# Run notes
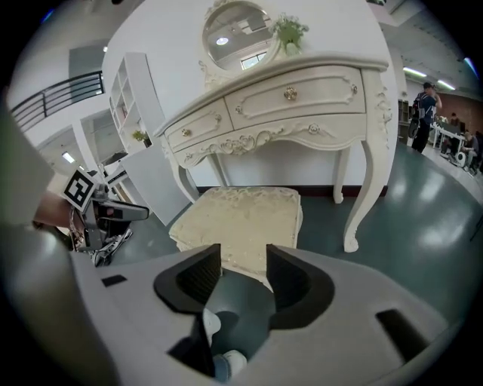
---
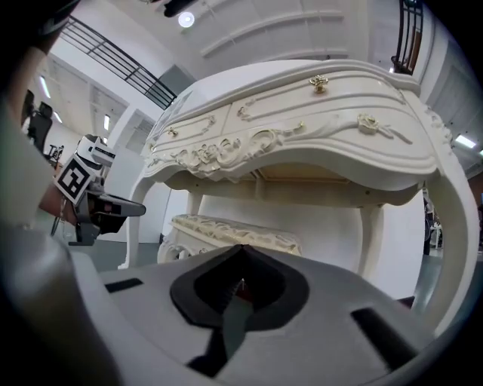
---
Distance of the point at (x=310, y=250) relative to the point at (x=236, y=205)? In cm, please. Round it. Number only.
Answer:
43
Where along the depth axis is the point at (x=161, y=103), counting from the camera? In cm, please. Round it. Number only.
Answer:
245
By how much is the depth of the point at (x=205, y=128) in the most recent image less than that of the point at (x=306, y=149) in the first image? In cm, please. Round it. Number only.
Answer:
40
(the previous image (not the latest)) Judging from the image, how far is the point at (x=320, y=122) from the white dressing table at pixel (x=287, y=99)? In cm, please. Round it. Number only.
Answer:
10
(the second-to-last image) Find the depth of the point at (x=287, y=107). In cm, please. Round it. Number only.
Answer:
25
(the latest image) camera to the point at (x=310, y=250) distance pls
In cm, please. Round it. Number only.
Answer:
41
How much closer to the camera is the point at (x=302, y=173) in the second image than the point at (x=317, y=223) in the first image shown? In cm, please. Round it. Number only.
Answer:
27
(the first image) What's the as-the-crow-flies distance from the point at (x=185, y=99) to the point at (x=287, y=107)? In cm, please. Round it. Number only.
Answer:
91
